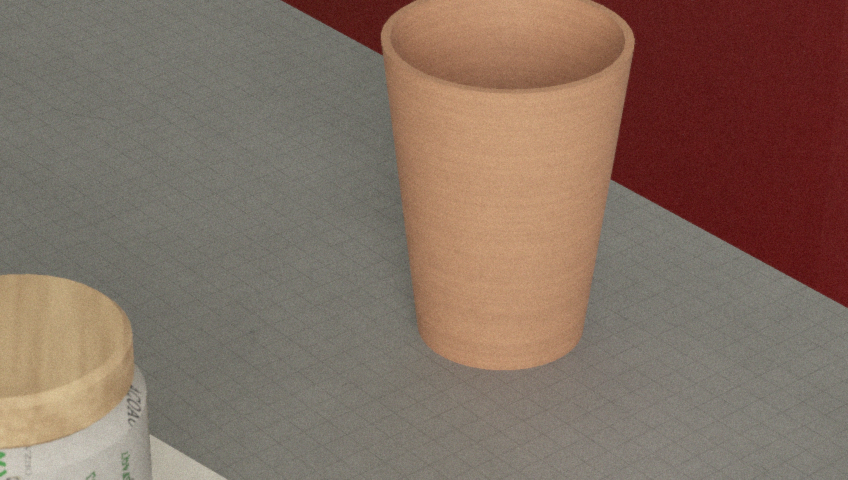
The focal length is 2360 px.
Which lies at a shorter distance from the camera: pixel column 563, row 51 or pixel column 206, row 92?
pixel column 563, row 51

From the camera's point of view, which is nearer: pixel column 56, row 359 or pixel column 220, row 314?
pixel column 56, row 359

What depth would a depth sensor at the camera report for the cup seen at column 504, row 167? (in cm)
73.1 cm

Checking: how far is pixel column 206, row 92 from pixel column 563, row 51? (in cm)
21.9 cm

How far away does pixel column 473, row 181 sit from the point where this was shot? (in cm)
73.7 cm

Can you measure pixel column 220, row 314 to the cup seen at column 504, row 167? (in cm)
13.2 cm

